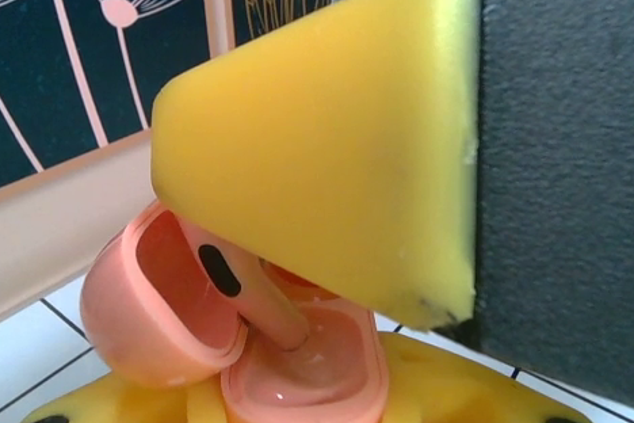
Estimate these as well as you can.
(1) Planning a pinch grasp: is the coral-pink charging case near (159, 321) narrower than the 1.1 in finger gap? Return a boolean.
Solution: true
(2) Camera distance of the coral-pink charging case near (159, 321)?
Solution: 6 cm
